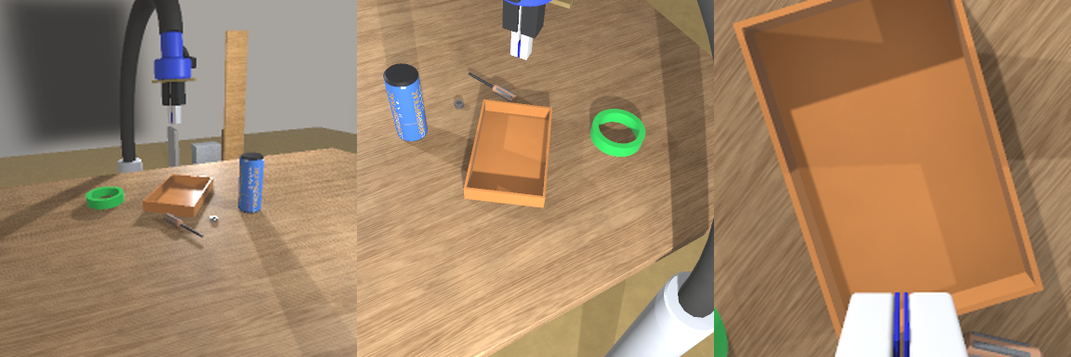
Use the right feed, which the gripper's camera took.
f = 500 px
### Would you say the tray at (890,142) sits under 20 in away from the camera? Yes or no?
yes

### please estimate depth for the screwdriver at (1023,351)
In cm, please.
Looks like 32.7 cm.

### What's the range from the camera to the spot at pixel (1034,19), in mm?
309 mm from the camera.

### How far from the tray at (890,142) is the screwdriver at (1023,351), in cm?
Just about 15.9 cm.

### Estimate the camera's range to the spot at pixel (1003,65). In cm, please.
31.4 cm from the camera.

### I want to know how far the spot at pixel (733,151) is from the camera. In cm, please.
I'd estimate 32.4 cm.

